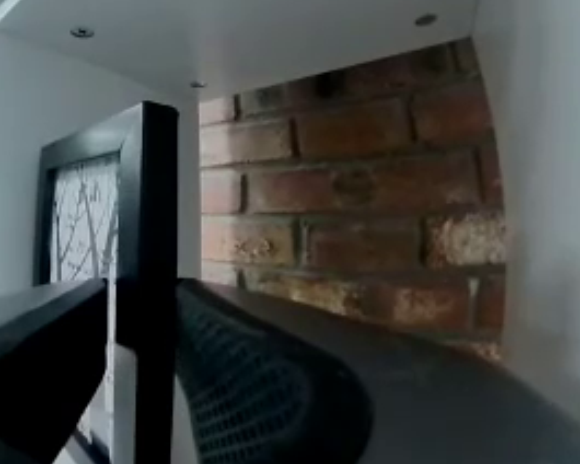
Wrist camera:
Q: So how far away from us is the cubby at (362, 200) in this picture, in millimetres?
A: approximately 367 mm
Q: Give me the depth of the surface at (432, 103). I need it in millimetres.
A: approximately 332 mm
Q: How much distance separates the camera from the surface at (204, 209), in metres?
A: approximately 0.434 m
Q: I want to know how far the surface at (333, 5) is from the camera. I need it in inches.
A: approximately 6.7 in
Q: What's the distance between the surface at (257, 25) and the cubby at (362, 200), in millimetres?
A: approximately 225 mm
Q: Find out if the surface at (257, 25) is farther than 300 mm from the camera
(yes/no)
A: no
